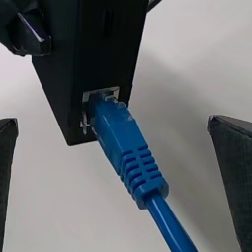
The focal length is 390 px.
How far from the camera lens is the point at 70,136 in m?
0.14

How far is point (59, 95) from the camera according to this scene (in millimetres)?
134

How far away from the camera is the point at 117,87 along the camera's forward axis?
131mm

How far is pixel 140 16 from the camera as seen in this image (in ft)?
0.38

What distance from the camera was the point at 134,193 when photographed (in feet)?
0.35

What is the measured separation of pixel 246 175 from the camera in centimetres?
8.5

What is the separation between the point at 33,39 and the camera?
0.410 ft

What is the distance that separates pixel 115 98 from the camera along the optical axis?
13.2 cm

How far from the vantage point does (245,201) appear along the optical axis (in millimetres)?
86

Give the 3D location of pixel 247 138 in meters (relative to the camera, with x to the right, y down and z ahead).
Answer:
(0.025, 0.002, 0.086)

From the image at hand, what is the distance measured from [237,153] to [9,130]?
0.05 m

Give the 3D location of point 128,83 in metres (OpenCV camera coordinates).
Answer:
(0.001, -0.014, 0.132)

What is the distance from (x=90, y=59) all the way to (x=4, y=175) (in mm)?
50

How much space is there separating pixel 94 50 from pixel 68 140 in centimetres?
3.9

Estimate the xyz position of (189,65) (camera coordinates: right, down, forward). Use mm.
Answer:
(51, -49, 324)
